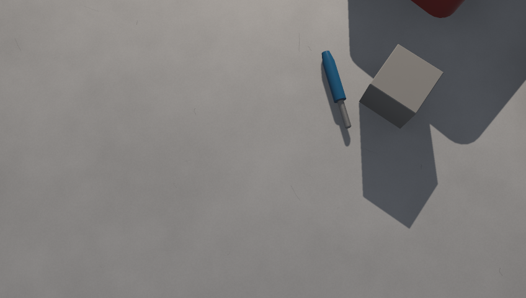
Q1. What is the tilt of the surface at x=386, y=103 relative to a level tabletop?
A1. 90 deg

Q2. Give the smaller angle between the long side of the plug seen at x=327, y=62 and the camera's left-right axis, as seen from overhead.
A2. 76 deg

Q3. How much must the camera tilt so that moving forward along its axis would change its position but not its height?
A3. 77 deg

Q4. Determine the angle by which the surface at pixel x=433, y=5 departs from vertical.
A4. 0 deg

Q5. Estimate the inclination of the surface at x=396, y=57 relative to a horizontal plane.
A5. 0 deg

